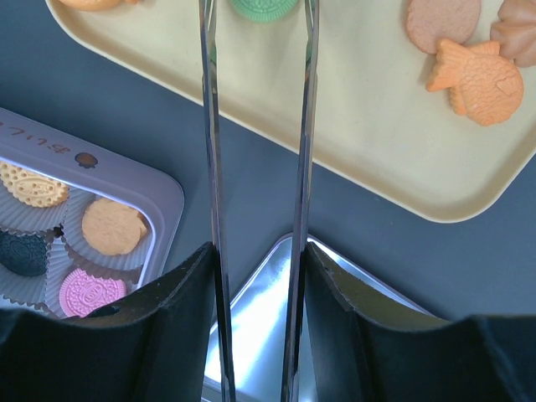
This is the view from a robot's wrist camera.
Prompt: Which way along the left-right axis of the frame is the yellow tray near column 389, row 136 from the hand?
Response: right

Prompt: Is the pink cookie near column 85, row 292 outside the sphere of radius 83 millimetres centered on the gripper fingertips?
Response: yes

Prompt: In the frame, is the orange cookie near column 432, row 20 right or left of the jaws?
Response: right

Prompt: Looking at this image, if the gripper moves 300 millimetres forward, will the fingertips stop short of the orange cookie near column 432, row 20?
Response: no

Prompt: To get the orange cookie near column 432, row 20 to the pink cookie near column 85, row 292, which way does it have to go in the frame: down or up?
Response: down

Prompt: Would the fingertips undershoot the level of the yellow tray near column 389, row 136 were the gripper moved 190 millimetres forward along its axis?
Response: no

